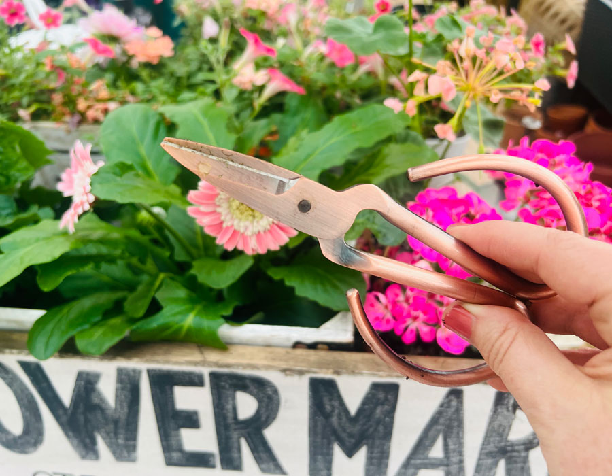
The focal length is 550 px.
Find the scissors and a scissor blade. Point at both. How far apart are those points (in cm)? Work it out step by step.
Scissors: pixel (341, 215), depth ~ 24.1 cm
Scissor blade: pixel (230, 167), depth ~ 23.7 cm
Gap across the image ~ 5.3 cm
Depth gap = 24.1 - 23.7 = 0.4 cm
Total distance = sqrt(gap across the image**2 + depth gap**2) = sqrt(5.3**2 + 0.4**2) = 5.3 cm
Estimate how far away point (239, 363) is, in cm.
31.4
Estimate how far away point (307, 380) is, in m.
0.319
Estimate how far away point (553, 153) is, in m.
0.304
